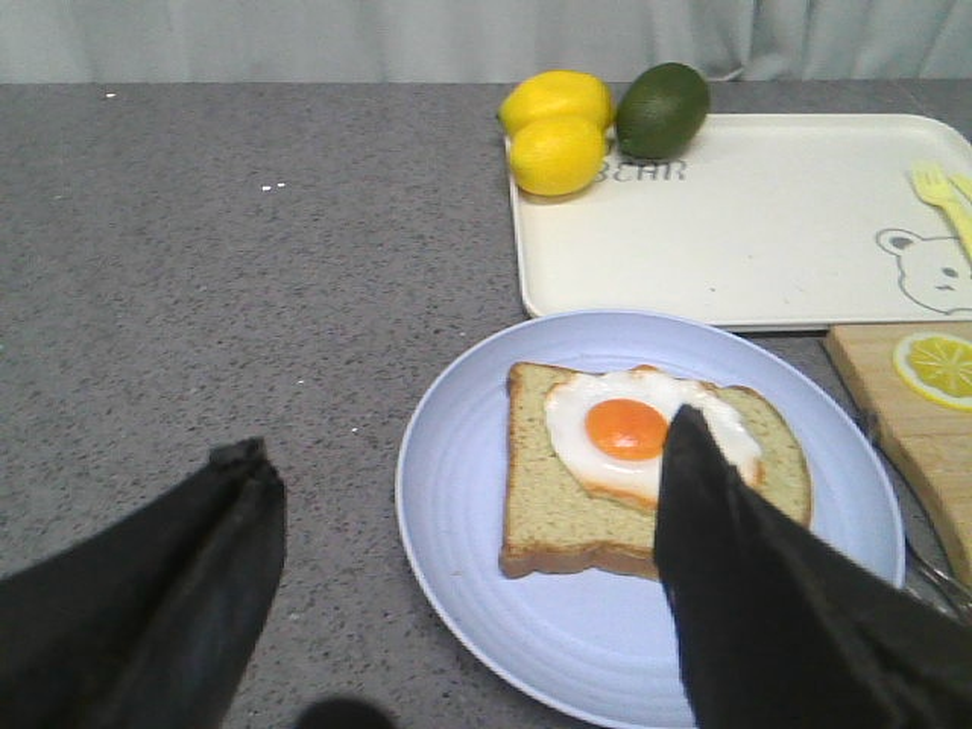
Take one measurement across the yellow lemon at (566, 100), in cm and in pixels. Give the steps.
Physical size ≈ 8.4 cm
Endpoints: (502, 105), (611, 97)
Apparent size = sqrt((611 - 502)^2 + (105 - 97)^2) = 109 px
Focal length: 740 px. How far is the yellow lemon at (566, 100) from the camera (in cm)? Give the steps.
Distance from the camera = focal length * physical size / apparent size = 740 * 8.4 / 109 = 57.0 cm
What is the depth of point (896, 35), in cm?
70.6
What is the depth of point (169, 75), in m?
0.690
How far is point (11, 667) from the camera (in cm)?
6.0
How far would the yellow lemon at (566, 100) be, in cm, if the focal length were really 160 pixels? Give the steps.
Distance from the camera = focal length * physical size / apparent size = 160 * 8.4 / 109 = 12.3 cm
